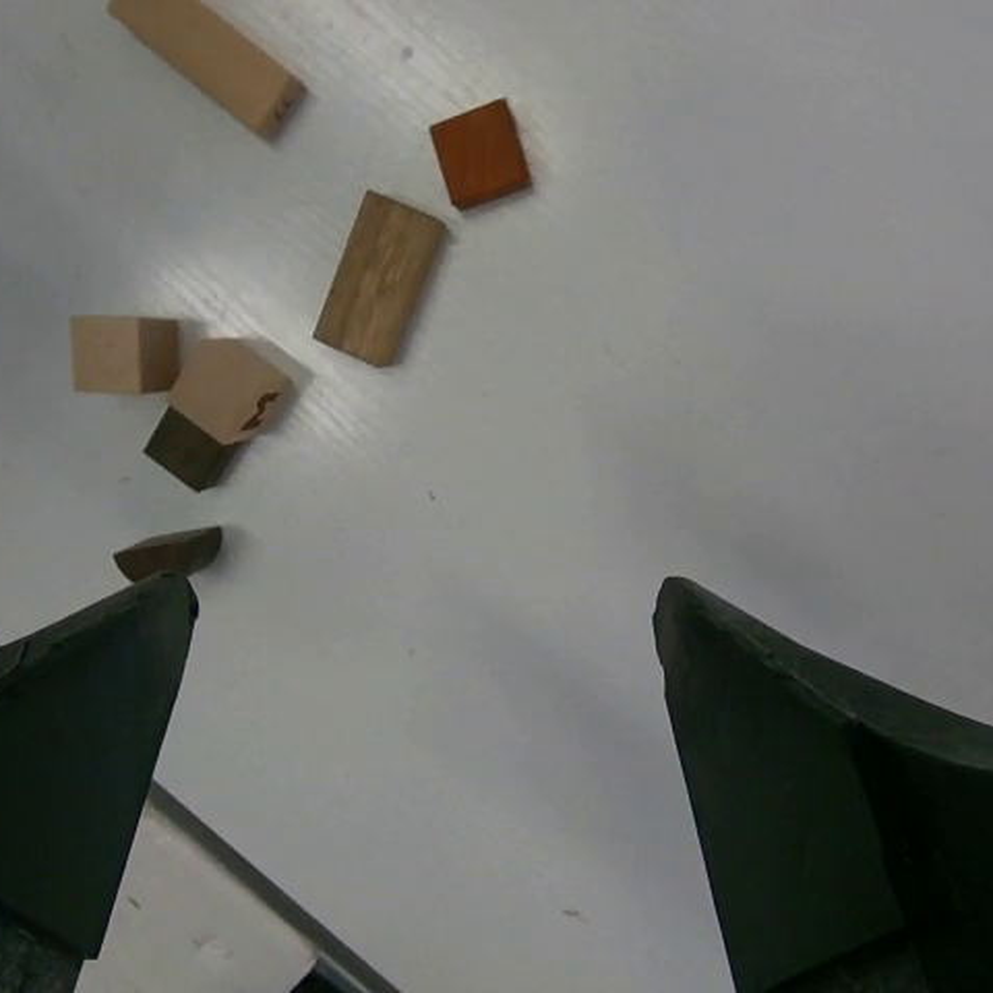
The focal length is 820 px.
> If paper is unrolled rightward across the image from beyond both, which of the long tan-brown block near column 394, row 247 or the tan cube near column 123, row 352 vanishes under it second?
the long tan-brown block
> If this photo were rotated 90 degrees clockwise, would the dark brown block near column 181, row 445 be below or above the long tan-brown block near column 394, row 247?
above
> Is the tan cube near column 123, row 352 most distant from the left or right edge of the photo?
right
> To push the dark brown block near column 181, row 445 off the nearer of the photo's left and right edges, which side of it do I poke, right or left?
right
